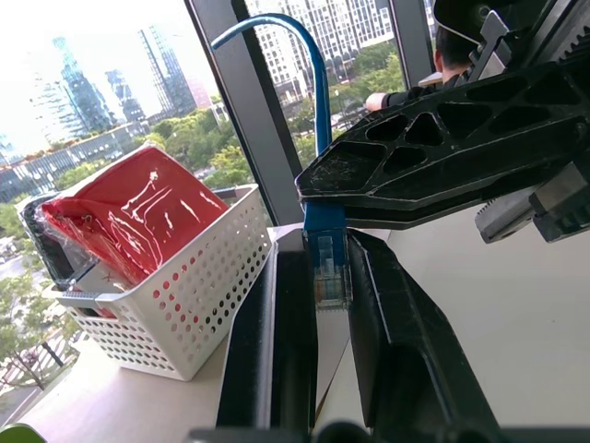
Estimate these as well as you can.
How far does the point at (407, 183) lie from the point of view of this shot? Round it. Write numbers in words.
nine centimetres
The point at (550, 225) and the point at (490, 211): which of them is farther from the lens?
the point at (490, 211)
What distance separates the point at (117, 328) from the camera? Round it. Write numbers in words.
thirty-six centimetres
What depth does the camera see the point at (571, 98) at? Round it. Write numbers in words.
nine centimetres
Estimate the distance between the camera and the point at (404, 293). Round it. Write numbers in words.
seven centimetres
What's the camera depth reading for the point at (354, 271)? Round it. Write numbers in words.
eight centimetres
